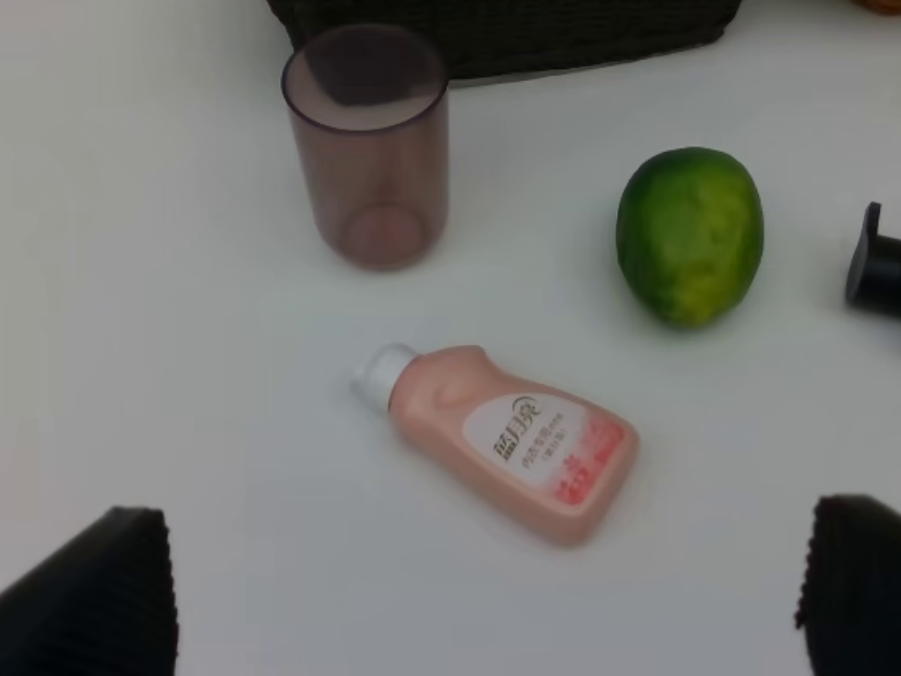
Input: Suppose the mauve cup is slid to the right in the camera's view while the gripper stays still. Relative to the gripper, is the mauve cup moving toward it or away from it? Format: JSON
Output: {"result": "toward it"}
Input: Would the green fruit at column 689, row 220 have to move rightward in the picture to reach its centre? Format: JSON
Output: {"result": "no"}
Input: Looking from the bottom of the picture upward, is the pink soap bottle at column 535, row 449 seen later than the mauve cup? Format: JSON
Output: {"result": "no"}
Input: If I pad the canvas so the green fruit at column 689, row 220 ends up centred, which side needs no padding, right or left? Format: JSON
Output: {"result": "left"}
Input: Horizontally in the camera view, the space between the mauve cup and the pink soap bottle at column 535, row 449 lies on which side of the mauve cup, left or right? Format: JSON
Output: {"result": "right"}
